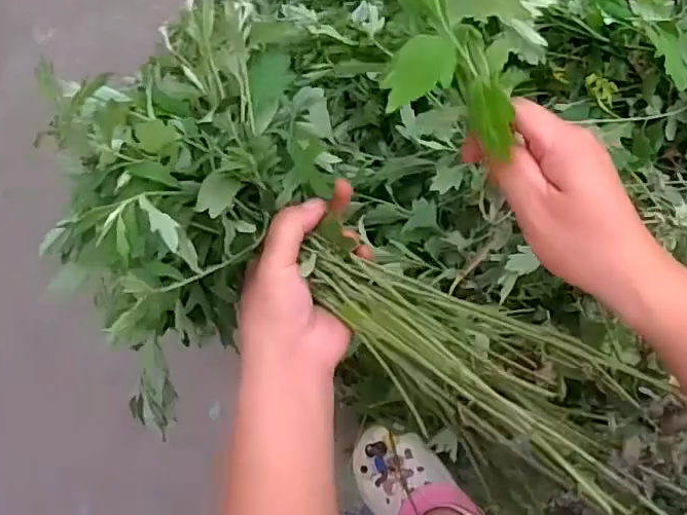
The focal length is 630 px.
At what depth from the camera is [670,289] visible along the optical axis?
0.27 m

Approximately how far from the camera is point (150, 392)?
17.12 inches

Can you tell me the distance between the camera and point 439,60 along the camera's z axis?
0.27m

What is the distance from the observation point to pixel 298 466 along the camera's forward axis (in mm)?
322

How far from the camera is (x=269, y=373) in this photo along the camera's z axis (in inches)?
13.29

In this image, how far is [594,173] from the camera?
0.932 ft

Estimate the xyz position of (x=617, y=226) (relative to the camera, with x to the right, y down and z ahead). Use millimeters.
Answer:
(130, -14, 280)

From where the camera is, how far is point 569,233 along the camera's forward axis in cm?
28.5

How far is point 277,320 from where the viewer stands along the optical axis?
349 millimetres

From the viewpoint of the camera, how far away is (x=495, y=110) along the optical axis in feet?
0.93
